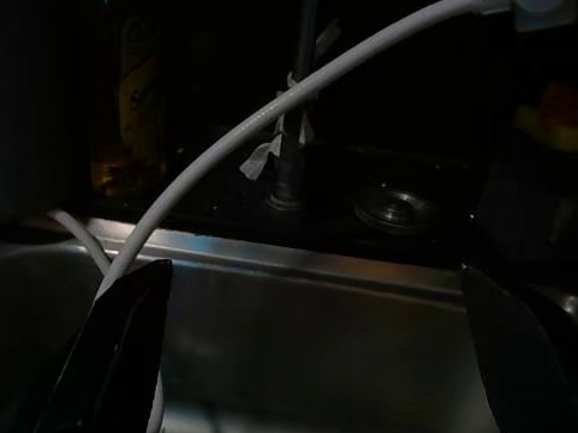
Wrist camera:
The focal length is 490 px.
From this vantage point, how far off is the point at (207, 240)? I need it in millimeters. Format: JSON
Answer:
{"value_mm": 416}
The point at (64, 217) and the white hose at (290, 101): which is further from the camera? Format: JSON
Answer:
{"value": "point at (64, 217)"}
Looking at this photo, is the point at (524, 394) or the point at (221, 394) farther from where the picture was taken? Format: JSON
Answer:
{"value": "point at (221, 394)"}
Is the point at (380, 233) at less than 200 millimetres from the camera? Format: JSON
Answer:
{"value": false}
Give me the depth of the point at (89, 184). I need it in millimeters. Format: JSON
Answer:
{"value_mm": 434}
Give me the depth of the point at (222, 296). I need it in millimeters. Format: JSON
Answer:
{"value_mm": 416}
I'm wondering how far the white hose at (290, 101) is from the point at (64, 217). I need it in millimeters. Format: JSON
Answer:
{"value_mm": 228}
